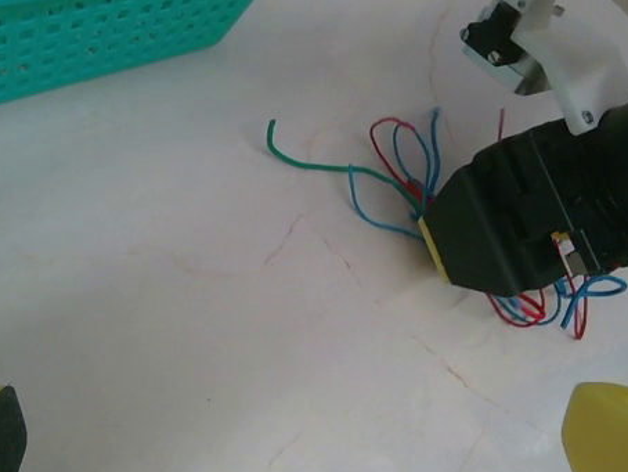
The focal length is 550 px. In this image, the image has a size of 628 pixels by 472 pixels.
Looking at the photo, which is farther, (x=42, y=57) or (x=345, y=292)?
(x=345, y=292)

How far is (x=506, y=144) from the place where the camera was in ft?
0.75

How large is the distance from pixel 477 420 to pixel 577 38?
0.18 meters

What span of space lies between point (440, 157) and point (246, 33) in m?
0.14

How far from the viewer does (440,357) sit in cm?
27.8

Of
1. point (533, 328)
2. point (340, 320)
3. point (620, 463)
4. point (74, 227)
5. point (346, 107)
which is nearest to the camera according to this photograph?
point (620, 463)

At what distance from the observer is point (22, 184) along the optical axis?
0.780ft

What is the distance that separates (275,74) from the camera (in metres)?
0.33

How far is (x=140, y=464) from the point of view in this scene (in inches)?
8.17

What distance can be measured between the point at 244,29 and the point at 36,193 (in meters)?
0.17

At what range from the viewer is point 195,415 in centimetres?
22.3

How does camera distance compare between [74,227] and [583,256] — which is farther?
[74,227]

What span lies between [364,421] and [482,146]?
20.3 centimetres

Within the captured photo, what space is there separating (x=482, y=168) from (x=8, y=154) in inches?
8.42

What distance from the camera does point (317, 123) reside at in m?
0.32

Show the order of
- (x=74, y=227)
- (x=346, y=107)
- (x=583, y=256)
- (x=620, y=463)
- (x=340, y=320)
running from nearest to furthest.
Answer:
(x=620, y=463)
(x=583, y=256)
(x=74, y=227)
(x=340, y=320)
(x=346, y=107)

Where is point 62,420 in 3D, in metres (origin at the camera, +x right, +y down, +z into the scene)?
(-0.095, 0.070, 0.204)

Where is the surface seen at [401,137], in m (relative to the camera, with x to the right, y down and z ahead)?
(0.054, -0.061, 0.340)

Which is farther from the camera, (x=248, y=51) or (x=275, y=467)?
(x=248, y=51)

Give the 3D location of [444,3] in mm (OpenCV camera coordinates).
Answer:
(104, -184, 427)

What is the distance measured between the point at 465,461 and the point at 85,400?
170 mm

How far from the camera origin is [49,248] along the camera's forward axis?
230mm

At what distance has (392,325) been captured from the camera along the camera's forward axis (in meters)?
0.28
